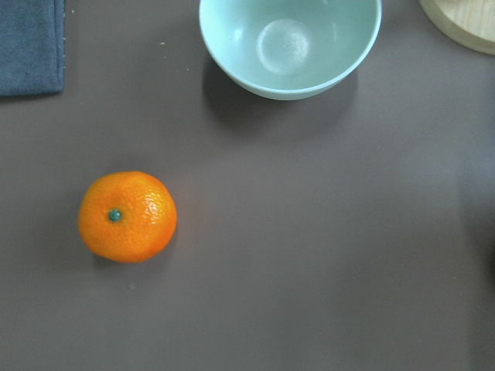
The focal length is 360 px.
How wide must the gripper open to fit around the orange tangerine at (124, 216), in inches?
2.7
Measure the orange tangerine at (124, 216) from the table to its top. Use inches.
2.2
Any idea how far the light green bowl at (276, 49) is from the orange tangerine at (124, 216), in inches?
7.6
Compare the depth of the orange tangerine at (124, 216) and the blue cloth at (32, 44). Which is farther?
blue cloth
